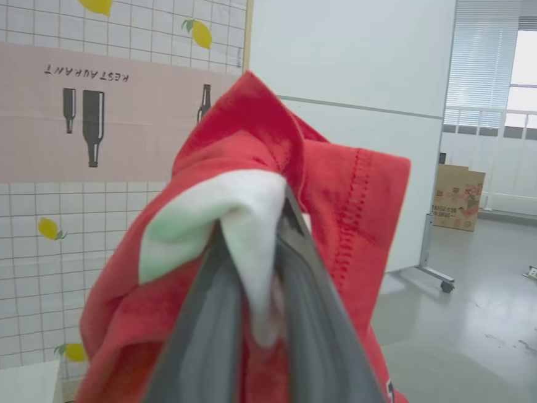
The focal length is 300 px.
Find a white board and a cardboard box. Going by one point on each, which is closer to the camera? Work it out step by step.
White board: at (353, 20), depth ≈ 114.0 cm
Cardboard box: at (458, 182), depth ≈ 229.3 cm
Compare the depths: 114.0 < 229.3
Answer: white board
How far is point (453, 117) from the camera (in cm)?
296.2
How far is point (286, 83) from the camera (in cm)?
106.5
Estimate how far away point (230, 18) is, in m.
0.78
